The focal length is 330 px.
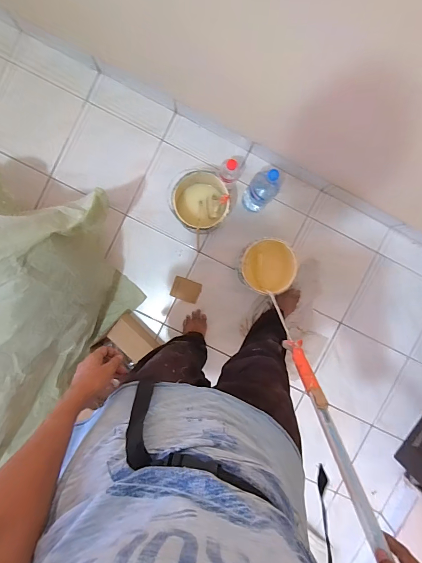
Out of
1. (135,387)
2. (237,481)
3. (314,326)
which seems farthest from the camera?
(314,326)

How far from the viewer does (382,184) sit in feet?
4.204

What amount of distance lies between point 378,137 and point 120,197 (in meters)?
0.989

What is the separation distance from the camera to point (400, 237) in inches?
53.20

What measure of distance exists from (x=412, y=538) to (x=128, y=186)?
1.766 m

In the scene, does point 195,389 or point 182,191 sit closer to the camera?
point 195,389

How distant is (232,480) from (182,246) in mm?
1030

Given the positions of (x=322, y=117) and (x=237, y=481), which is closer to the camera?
(x=237, y=481)

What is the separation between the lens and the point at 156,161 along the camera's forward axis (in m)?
1.283

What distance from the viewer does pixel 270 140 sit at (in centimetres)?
125.1

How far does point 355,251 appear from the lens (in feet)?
4.342

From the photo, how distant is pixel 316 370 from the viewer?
1373 mm

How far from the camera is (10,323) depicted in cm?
73.9

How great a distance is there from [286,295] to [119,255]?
26.80 inches

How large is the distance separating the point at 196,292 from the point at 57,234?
2.122 feet

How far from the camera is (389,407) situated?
143.1 centimetres

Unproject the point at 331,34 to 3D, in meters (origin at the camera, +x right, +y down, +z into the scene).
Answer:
(0.398, -0.812, 1.088)

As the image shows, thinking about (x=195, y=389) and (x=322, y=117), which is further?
(x=322, y=117)

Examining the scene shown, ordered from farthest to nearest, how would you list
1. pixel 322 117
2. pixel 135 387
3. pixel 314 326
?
pixel 314 326, pixel 322 117, pixel 135 387

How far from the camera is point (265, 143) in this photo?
1260 millimetres

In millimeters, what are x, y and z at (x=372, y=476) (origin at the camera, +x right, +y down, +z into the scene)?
(700, 846, 1438)

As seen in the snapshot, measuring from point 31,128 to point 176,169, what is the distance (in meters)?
0.741

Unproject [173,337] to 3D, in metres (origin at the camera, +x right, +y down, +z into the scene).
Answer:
(-0.150, 0.223, 1.322)
